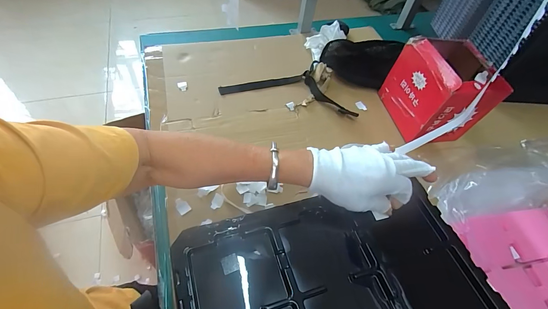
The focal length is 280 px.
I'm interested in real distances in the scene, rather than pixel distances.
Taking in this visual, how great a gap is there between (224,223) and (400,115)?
1.403ft

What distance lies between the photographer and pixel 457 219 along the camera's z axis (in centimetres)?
42.0

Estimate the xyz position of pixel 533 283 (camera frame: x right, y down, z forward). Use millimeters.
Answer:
(365, 182, 402)

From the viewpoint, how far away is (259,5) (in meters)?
2.316

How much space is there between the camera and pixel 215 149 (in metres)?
0.318

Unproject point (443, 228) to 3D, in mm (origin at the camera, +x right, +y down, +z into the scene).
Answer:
(209, 91, 351)

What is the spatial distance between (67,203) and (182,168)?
0.111 metres

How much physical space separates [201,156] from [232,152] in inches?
1.41

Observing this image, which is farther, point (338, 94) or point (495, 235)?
point (338, 94)

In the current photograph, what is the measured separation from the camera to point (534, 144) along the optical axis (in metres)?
0.485

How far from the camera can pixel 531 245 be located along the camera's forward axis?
0.431 metres

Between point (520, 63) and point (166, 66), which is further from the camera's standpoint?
point (520, 63)

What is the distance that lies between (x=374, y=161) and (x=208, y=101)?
0.374m

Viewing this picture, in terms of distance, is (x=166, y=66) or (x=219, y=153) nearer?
(x=219, y=153)

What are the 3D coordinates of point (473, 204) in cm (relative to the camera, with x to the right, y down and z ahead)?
(32.2, 8.1, 45.9)

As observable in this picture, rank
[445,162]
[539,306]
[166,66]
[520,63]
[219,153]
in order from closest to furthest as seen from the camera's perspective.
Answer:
1. [219,153]
2. [539,306]
3. [445,162]
4. [166,66]
5. [520,63]

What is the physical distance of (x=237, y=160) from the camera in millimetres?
323

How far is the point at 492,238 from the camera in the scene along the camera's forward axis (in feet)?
1.415

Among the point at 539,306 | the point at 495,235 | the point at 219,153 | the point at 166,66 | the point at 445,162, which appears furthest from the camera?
the point at 166,66

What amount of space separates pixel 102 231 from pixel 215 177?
105.1 cm

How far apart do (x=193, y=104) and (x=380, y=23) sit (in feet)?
2.003

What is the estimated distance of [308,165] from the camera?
318mm

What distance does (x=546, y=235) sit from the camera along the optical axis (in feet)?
1.442
